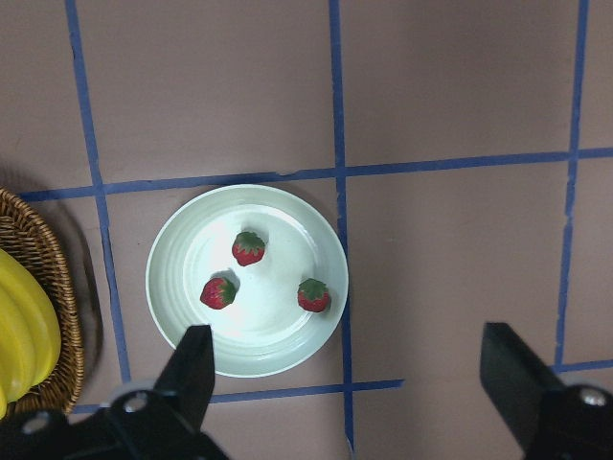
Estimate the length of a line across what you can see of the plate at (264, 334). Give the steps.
Real size: about 19.8 cm
Edges: (161, 229), (334, 329)
Apparent size = sqrt((334 - 161)^2 + (329 - 229)^2) = 200 px
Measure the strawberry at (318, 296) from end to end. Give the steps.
Real size: about 3.3 cm
Edges: (298, 291), (330, 300)
Apparent size = sqrt((330 - 298)^2 + (300 - 291)^2) = 33 px
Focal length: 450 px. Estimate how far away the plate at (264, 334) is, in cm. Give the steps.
Distance = focal length * real size / apparent size = 450 * 19.8 / 200 = 44.5 cm
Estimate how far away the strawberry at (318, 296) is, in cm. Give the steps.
Distance = focal length * real size / apparent size = 450 * 3.3 / 33 = 45.0 cm
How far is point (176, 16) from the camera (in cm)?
41.0
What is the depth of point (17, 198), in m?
0.40
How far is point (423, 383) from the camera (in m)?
0.50
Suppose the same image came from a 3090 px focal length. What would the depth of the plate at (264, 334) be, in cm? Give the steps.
Distance = focal length * real size / apparent size = 3090 * 19.8 / 200 = 305.9 cm
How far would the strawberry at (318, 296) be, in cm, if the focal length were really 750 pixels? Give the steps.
Distance = focal length * real size / apparent size = 750 * 3.3 / 33 = 75.0 cm
